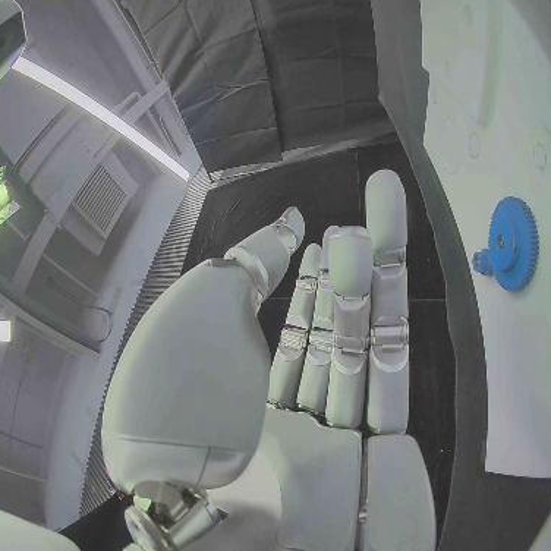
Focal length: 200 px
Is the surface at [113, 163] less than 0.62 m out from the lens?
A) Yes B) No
B) No
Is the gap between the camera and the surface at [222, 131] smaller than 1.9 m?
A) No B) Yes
B) Yes
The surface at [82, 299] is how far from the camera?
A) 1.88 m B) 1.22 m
B) 1.22 m
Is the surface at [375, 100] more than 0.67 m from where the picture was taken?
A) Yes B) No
A) Yes
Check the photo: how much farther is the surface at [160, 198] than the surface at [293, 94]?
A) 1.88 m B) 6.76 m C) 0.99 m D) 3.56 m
C) 0.99 m
